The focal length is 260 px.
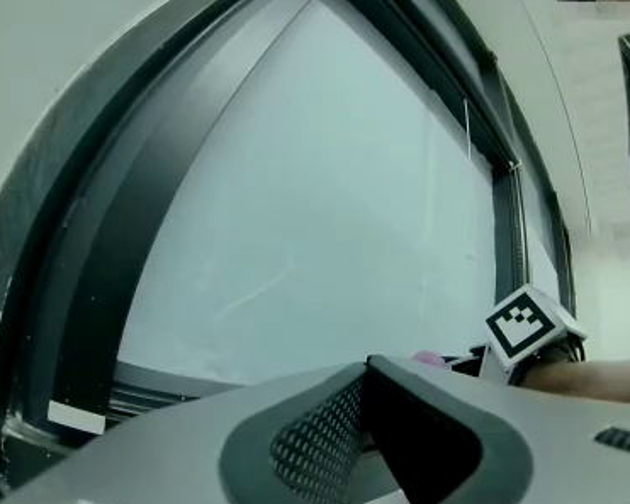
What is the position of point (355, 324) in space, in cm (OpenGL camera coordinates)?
(5.2, -9.8, -33.1)

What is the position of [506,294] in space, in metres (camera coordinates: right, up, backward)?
(0.544, -0.130, -0.603)

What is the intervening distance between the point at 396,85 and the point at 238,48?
0.42 metres

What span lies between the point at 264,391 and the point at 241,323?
17.7 cm

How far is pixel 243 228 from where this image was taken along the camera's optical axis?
0.876ft

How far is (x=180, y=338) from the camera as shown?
8.59 inches

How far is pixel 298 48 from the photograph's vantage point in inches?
13.18

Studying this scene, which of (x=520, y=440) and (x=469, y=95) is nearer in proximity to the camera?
(x=520, y=440)

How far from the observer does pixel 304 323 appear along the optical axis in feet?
0.95

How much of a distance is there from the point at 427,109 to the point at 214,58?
0.55 metres

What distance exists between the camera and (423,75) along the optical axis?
53.5 centimetres

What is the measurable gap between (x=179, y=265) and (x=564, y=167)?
270.1cm

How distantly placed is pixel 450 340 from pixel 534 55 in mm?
1706

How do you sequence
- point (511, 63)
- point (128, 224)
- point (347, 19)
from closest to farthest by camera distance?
point (128, 224) < point (347, 19) < point (511, 63)

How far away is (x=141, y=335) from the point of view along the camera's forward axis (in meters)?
0.20

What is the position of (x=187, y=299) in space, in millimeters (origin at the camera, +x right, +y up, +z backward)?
(-116, -43, -227)

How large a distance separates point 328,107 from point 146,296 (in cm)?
33.7

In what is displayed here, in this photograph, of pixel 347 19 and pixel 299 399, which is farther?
pixel 347 19

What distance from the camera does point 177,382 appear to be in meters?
0.21

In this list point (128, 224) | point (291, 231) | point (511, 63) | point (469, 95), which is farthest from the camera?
point (511, 63)

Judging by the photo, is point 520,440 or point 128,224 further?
point 128,224

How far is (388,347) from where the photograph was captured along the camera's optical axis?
0.36 m

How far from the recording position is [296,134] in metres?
0.32
